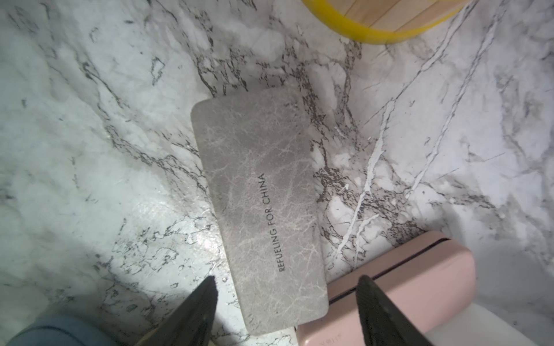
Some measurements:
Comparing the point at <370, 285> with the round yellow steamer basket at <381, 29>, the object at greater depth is the round yellow steamer basket at <381, 29>.
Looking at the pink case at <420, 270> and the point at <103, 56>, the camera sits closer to the point at <103, 56>.
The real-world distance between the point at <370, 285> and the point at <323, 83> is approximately 123 mm.
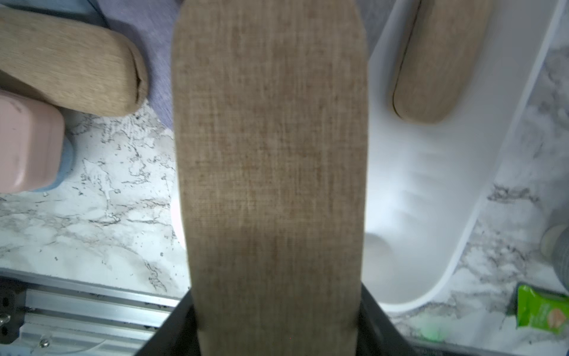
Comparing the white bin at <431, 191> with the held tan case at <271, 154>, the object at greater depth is the white bin.
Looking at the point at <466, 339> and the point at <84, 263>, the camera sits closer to the point at <84, 263>.
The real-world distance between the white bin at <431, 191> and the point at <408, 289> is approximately 95 mm.
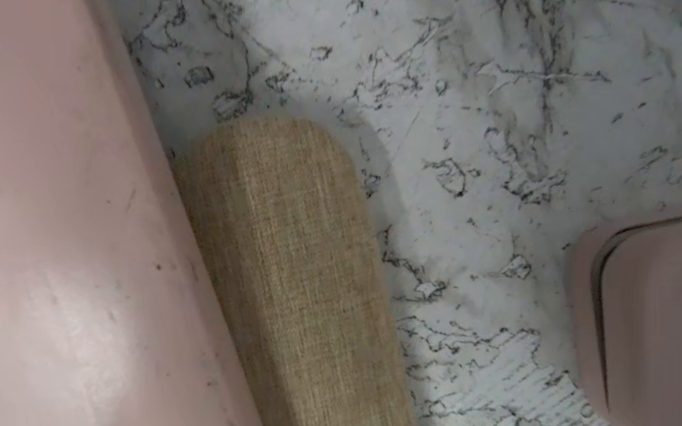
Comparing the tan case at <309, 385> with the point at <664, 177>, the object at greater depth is the point at <664, 177>.
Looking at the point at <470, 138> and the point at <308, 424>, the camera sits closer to the point at <308, 424>.
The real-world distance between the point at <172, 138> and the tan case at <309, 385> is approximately 79 mm.
